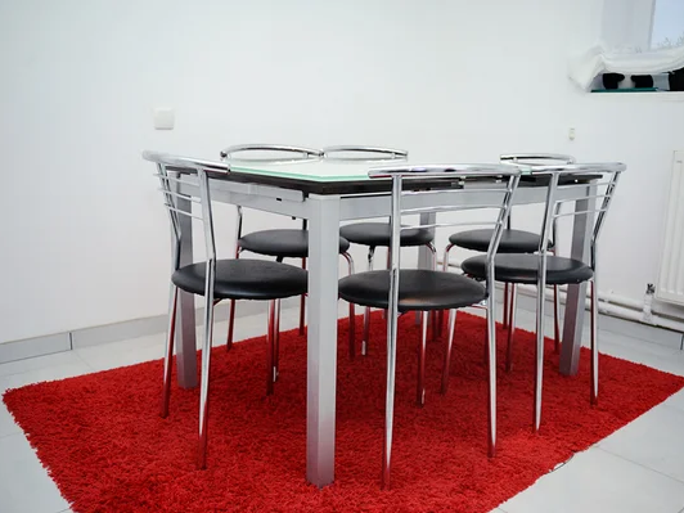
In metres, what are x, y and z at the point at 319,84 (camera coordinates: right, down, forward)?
(-0.12, -0.90, 3.27)

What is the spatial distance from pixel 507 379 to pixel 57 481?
1.56m

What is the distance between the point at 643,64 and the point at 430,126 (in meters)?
1.29

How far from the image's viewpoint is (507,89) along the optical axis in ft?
11.2

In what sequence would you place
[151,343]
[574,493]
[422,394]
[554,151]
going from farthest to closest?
1. [554,151]
2. [151,343]
3. [422,394]
4. [574,493]

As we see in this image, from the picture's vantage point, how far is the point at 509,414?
81.3 inches

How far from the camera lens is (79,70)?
8.21 ft

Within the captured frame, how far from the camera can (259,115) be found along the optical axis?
306cm

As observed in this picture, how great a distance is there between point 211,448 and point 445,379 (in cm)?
85

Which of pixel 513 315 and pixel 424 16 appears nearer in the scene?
pixel 513 315

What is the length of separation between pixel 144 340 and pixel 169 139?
2.93 feet

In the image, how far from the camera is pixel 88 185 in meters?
2.60

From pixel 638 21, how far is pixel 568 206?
0.96 meters

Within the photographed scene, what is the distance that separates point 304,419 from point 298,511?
49 cm

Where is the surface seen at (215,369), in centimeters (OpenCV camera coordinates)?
(-49, 44, 242)

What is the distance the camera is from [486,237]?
256cm

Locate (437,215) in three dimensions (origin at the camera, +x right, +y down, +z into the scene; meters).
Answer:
(0.52, -0.22, 3.35)

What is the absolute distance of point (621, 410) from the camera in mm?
2106

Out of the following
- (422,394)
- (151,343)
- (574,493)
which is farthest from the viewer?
(151,343)

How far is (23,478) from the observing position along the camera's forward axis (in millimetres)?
1676

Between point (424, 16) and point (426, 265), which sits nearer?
point (426, 265)

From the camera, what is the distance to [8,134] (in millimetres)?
2382

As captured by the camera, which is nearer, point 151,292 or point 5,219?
point 5,219
